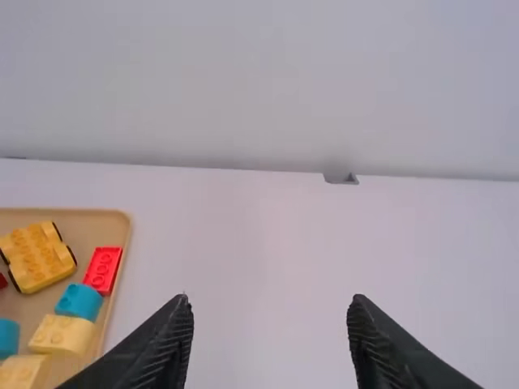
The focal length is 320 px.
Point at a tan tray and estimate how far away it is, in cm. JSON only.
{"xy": [87, 230], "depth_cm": 43.0}
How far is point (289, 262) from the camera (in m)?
0.436
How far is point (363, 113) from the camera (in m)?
0.564
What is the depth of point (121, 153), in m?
0.563
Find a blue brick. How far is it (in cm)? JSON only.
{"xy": [79, 301], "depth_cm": 32.9}
